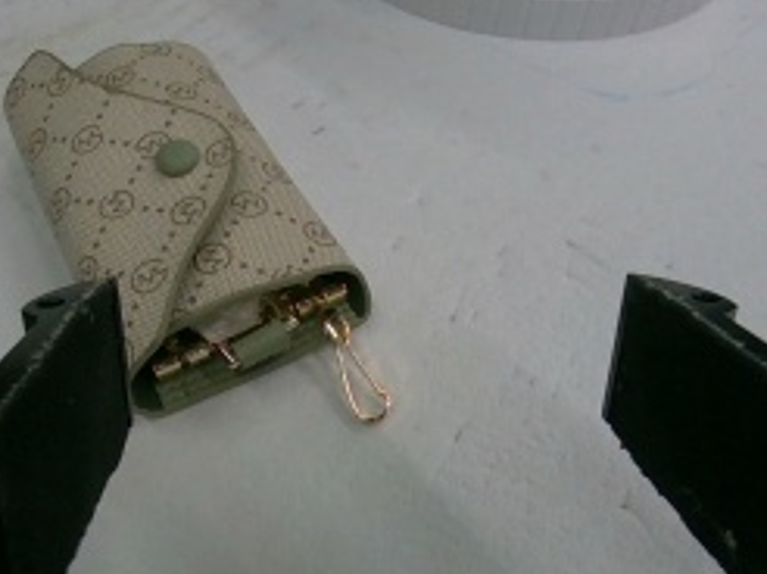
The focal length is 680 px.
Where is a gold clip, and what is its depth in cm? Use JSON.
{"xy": [335, 322], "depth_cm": 16.2}
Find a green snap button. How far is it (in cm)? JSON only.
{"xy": [179, 154], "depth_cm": 15.4}
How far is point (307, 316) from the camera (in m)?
0.161
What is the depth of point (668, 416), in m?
0.095
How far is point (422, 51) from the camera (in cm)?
23.5
